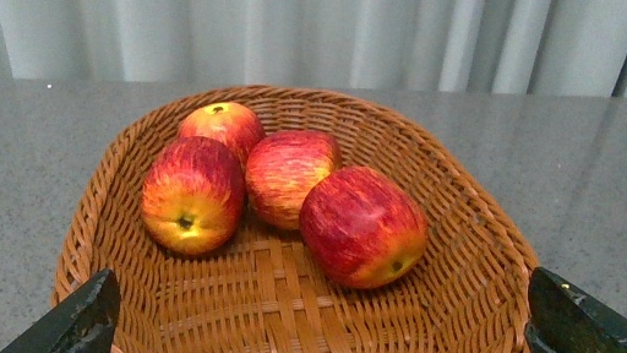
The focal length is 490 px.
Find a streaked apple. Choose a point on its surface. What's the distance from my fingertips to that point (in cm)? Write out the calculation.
Where the fingertips would meet: pixel (314, 276), depth ≈ 10.2 cm
Streaked apple: pixel (363, 227), depth ≈ 26.4 cm
Forward = object depth - fingertip depth = 26.4 - 10.2 = 16.2 cm
Right of the fingertips ≈ 4.1 cm
Down from the fingertips ≈ 0.8 cm
Straight-line distance = √(forward² + right² + down²) = √(16.2² + 4.1² + 0.8²) = 16.7 cm
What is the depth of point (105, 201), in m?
0.286
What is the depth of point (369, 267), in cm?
26.8
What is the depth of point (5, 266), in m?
0.327
